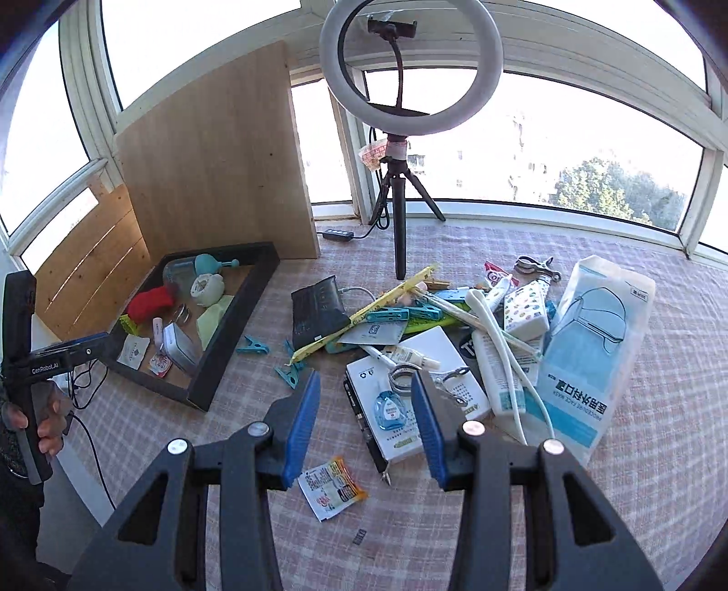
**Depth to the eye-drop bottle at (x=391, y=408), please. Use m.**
0.255 m

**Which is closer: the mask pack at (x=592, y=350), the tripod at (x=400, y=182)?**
the mask pack

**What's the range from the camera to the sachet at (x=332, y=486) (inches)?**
9.8 in

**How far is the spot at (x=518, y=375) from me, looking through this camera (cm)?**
26.1 cm

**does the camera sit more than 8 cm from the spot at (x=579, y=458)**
yep

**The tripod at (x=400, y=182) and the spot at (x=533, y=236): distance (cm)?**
29.2 cm

